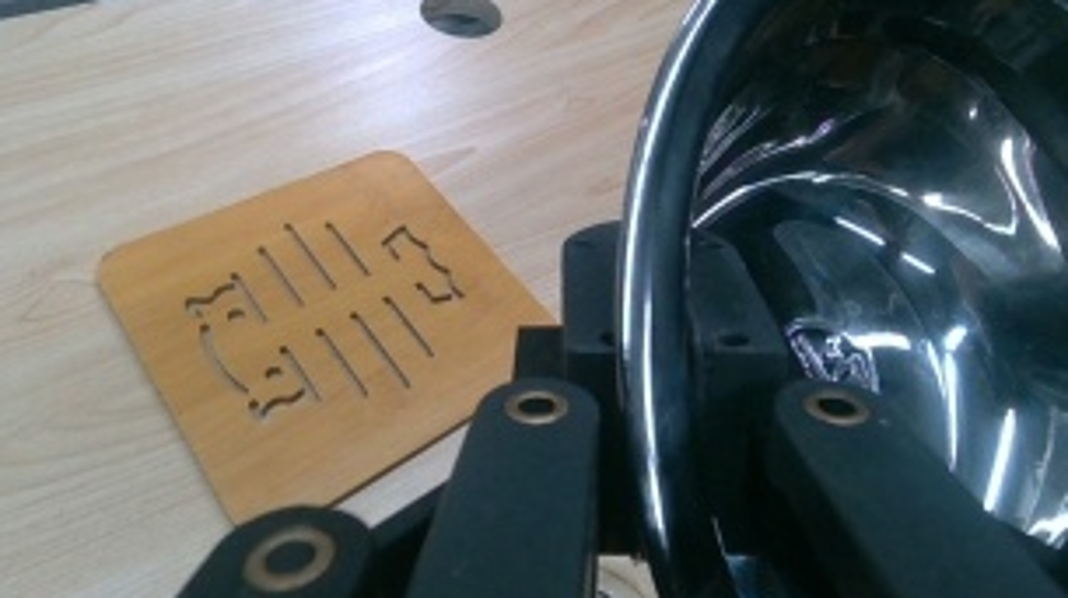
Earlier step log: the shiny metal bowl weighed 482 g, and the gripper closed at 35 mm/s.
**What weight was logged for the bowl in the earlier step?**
The bowl's logged weight was 482 g.

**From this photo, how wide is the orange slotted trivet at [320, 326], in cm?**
13.8

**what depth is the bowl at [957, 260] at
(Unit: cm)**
17.6

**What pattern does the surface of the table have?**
It has a light wood-grain pattern.

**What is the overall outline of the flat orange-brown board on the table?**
Square with rounded corners

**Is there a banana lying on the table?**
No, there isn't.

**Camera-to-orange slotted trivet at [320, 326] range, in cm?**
29.8

